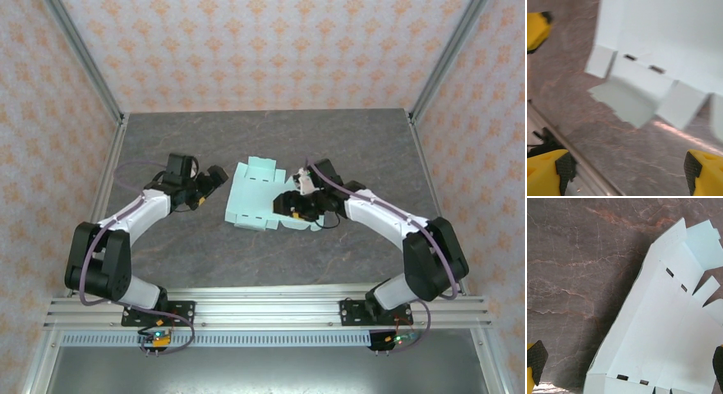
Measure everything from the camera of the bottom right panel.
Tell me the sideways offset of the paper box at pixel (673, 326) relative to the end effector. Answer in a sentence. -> The side-to-side move that centers the gripper on the paper box at pixel (673, 326) is 6.5 cm right.
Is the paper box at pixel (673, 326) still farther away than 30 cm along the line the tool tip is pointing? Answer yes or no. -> No.
